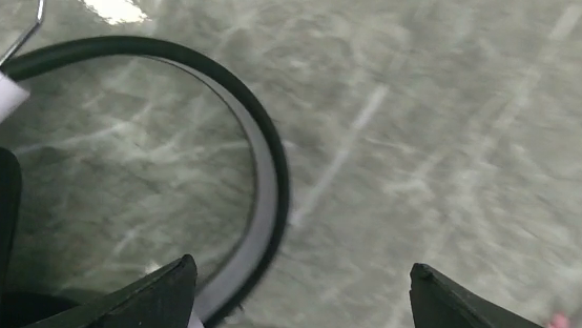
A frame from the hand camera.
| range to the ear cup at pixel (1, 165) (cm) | 16 |
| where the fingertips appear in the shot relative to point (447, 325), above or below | above |
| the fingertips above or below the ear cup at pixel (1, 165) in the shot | below |
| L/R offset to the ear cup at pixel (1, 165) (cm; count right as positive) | -12 |
